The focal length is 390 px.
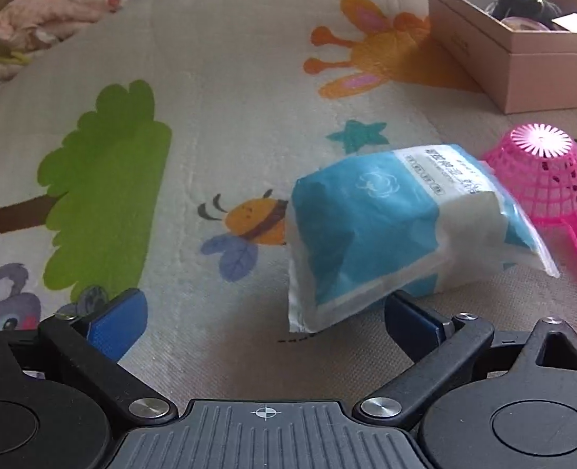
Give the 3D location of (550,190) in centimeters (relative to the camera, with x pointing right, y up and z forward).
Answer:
(14.3, 2.0, 17.9)

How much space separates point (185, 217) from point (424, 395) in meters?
0.210

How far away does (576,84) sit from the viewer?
0.243m

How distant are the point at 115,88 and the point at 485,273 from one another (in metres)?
0.391

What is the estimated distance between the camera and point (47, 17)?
58.9 cm

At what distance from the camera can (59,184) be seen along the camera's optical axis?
319mm

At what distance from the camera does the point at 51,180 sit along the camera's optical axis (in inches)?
12.74

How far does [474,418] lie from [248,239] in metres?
0.180

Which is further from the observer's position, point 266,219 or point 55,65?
point 55,65

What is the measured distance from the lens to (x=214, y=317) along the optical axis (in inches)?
7.57

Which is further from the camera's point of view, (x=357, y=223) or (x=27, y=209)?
(x=27, y=209)

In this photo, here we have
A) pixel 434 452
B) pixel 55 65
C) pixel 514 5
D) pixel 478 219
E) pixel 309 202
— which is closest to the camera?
pixel 434 452

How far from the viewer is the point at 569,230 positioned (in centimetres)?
17.4

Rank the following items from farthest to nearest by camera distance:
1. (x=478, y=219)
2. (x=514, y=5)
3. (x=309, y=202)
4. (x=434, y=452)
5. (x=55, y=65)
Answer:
(x=55, y=65) > (x=514, y=5) > (x=309, y=202) > (x=478, y=219) > (x=434, y=452)

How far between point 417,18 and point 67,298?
1.518ft

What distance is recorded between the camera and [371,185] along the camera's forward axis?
0.164 m

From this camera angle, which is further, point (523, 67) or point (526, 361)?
point (523, 67)

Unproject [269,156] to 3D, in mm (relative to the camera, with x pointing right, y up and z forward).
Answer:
(-14, 57, 285)

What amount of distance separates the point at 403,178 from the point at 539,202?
90mm

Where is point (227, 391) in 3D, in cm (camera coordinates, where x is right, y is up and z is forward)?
(-2.6, -6.9, 16.2)

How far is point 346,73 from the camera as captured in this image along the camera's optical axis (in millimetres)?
362

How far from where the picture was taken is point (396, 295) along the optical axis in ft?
0.432

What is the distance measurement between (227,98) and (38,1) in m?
0.594
